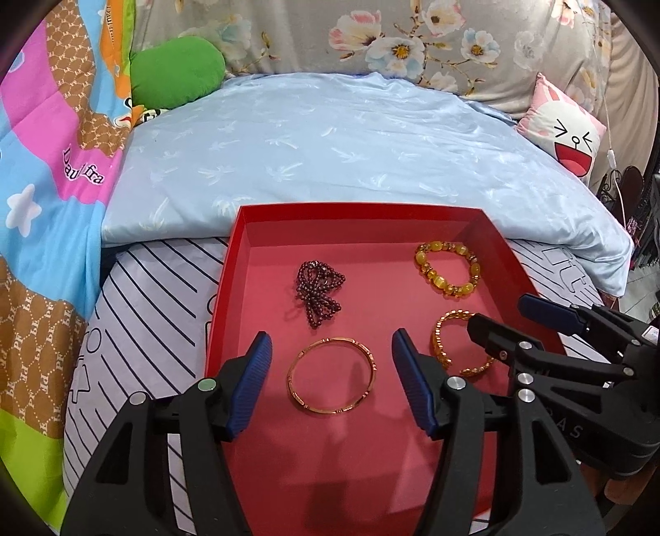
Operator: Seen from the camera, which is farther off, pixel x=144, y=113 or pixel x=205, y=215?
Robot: pixel x=144, y=113
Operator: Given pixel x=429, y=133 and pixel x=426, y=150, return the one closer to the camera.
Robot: pixel x=426, y=150
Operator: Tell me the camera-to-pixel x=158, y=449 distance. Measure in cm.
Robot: 4.7
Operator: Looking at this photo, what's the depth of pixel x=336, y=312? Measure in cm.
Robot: 19.7
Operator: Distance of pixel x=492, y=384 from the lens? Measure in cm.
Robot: 15.7
